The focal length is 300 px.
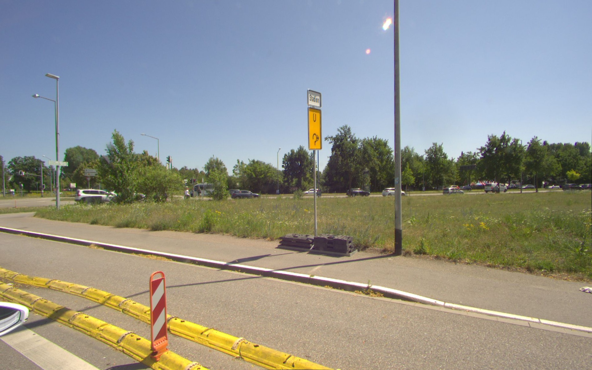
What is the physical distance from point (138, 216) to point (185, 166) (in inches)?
1978

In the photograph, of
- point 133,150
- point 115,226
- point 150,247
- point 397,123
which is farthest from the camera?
point 133,150

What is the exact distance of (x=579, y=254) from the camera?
18.2 feet

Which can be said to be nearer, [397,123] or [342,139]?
[397,123]

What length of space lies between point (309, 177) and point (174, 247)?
71581 mm

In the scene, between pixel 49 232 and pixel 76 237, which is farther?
pixel 49 232

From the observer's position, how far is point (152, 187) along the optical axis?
26.4m

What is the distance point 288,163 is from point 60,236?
202 ft

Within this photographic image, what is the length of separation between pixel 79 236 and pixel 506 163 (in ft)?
200

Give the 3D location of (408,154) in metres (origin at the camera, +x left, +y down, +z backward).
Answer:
(-28.97, -8.88, -78.10)

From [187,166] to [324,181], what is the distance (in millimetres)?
35209

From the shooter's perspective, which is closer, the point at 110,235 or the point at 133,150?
the point at 110,235

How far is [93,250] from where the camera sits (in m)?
8.06

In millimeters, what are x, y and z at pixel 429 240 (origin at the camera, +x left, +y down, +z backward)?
(-3187, 1162, -7273)

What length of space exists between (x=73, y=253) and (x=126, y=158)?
18.9 m

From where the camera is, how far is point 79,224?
42.3ft

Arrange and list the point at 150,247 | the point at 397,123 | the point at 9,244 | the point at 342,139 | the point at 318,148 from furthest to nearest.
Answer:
the point at 342,139
the point at 9,244
the point at 150,247
the point at 318,148
the point at 397,123

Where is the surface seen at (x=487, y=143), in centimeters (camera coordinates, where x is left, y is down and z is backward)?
(-3508, -825, -5547)

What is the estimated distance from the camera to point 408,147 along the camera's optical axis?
257ft

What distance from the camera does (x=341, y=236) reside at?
7.36 metres

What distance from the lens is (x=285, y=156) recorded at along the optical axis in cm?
6966

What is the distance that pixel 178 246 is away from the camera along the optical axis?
7.81m

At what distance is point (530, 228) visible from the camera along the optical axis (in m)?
8.27
